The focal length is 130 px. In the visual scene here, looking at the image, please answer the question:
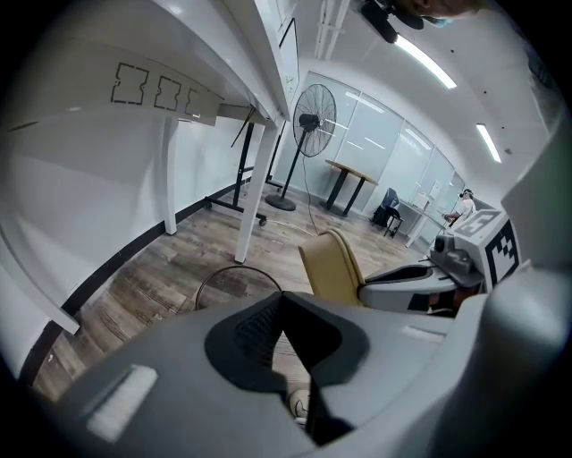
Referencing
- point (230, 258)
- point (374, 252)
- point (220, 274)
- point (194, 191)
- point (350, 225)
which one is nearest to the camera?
point (220, 274)

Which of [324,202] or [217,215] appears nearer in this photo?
[217,215]

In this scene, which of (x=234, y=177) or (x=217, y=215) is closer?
(x=217, y=215)

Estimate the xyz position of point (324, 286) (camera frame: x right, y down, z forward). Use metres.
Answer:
(0.047, 0.069, 0.148)

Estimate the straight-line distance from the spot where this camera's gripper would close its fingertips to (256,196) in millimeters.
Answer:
493

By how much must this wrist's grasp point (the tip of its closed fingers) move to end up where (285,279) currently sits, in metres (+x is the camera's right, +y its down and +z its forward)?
(-0.004, 0.250, 0.653)

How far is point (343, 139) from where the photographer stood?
2.331m

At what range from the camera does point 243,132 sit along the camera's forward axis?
127.5cm

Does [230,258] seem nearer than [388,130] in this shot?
Yes

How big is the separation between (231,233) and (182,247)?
345 mm

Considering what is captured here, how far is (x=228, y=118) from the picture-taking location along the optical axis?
904 mm

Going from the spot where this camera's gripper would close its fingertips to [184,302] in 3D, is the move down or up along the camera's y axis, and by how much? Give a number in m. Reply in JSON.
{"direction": "down", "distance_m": 0.269}

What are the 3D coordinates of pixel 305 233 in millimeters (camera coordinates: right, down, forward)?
(197, 58, 1293)

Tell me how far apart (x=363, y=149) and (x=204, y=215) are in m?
3.094

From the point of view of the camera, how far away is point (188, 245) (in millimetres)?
711

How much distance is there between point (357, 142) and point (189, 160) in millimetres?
2966

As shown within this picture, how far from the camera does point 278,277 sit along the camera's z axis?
2.481ft

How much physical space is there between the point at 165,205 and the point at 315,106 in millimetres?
1670

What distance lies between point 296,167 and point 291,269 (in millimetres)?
2399

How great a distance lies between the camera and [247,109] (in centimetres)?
39.6

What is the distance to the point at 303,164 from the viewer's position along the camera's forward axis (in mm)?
2593

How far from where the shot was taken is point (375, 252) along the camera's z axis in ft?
4.861

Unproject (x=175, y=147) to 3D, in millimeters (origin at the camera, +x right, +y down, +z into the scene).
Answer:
(-541, -401, 500)

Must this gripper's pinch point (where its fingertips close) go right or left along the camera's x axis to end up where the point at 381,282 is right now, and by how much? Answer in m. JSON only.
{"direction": "right", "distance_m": 0.095}

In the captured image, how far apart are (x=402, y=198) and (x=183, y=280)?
13.843 feet

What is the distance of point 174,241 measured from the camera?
688mm

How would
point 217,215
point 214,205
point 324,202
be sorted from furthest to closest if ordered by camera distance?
point 324,202
point 214,205
point 217,215
